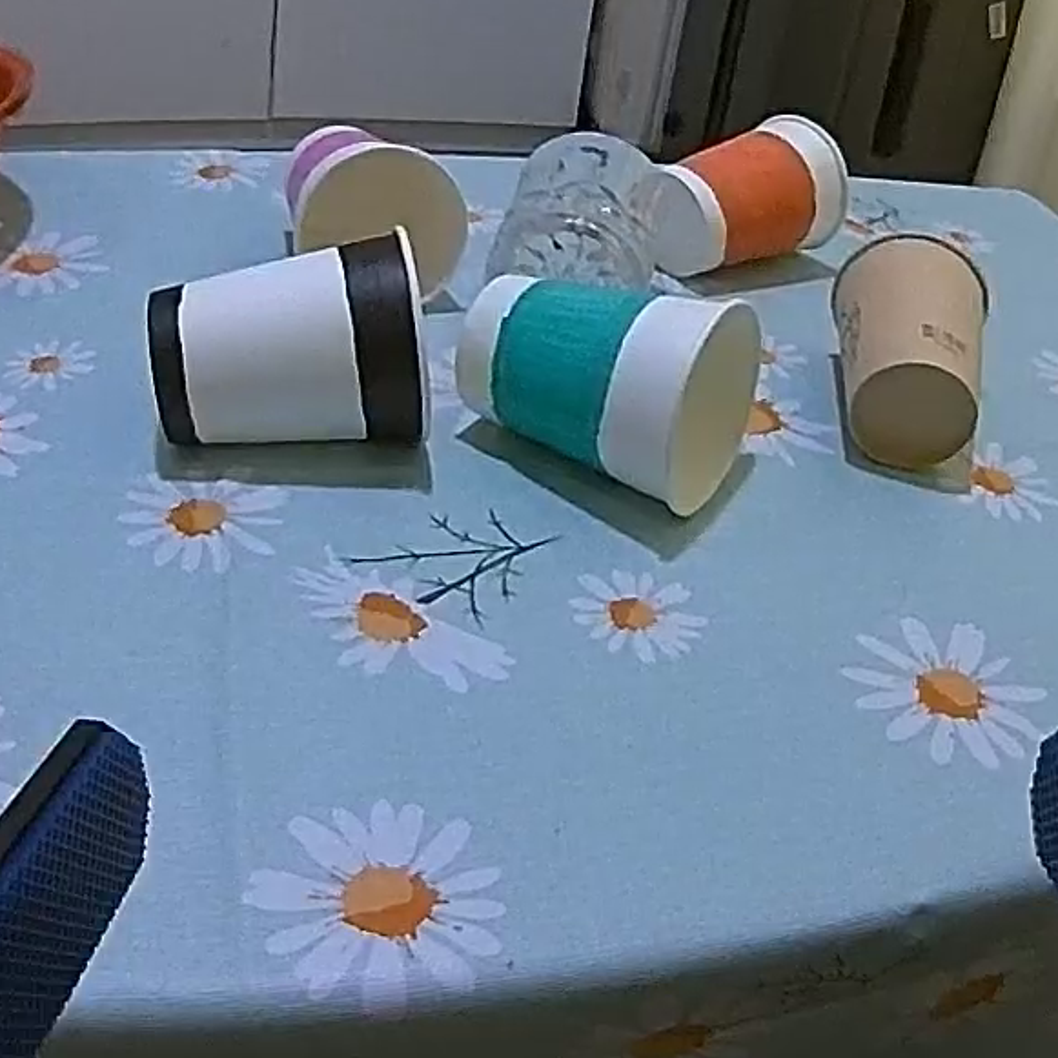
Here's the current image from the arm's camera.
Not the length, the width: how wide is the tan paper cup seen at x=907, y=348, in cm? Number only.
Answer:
5.7
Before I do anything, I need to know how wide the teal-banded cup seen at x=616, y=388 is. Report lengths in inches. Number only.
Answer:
2.4
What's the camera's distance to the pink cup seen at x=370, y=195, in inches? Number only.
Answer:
17.8
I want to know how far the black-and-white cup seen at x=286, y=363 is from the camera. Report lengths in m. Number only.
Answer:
0.358
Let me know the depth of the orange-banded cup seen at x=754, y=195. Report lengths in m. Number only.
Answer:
0.537
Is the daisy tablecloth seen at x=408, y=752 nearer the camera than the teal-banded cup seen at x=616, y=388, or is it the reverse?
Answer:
daisy tablecloth
